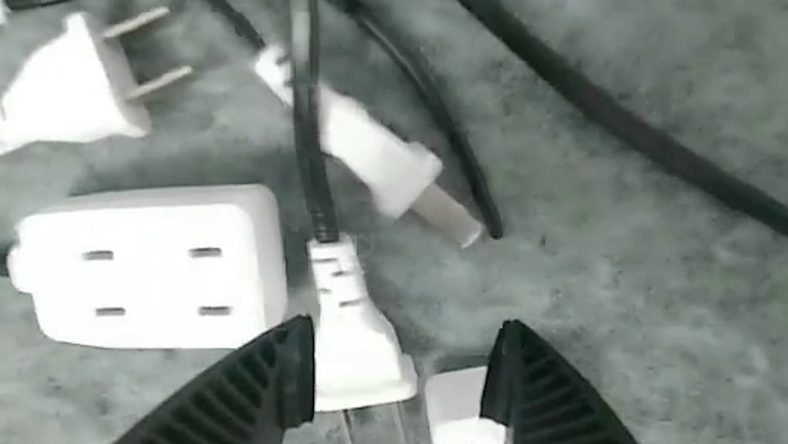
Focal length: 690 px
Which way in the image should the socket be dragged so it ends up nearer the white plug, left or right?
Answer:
right
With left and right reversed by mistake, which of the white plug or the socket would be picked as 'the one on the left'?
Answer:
the white plug
